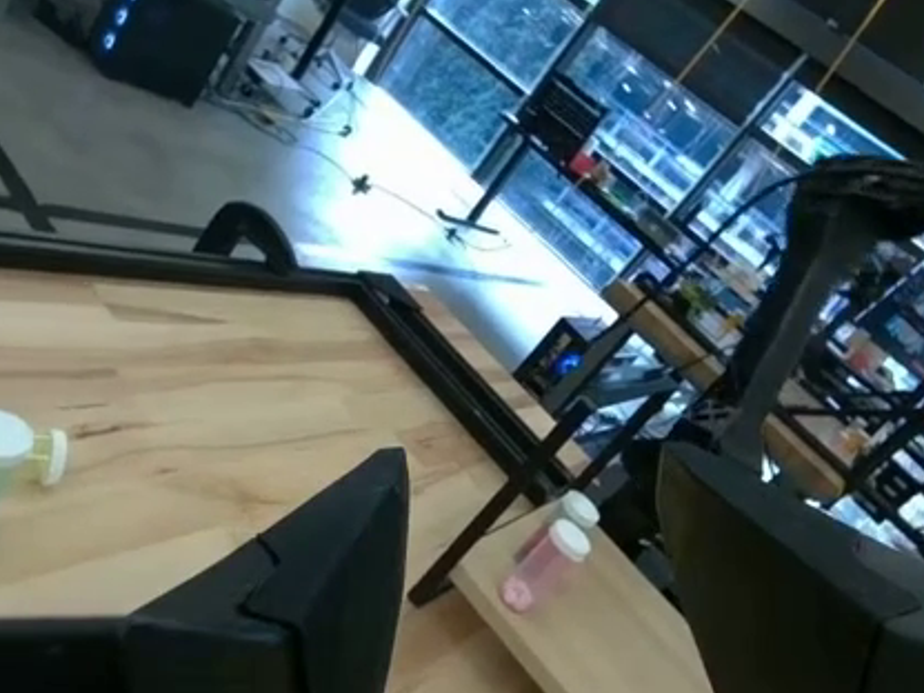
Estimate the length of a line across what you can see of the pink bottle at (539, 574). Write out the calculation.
True size ≈ 6.6 cm
Opposite edges: (511, 608), (579, 529)
Size in the image = √((579 - 511)² + (608 - 529)²) = 104 px
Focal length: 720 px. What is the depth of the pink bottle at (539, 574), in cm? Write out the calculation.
Depth = focal length · true size / size in the image = 720 · 6.6 / 104 = 45.7 cm
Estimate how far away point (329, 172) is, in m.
3.919
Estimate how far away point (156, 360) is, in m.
0.491
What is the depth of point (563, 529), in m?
0.433
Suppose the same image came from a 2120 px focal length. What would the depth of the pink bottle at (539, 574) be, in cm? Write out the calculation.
Depth = focal length · true size / size in the image = 2120 · 6.6 / 104 = 134.5 cm
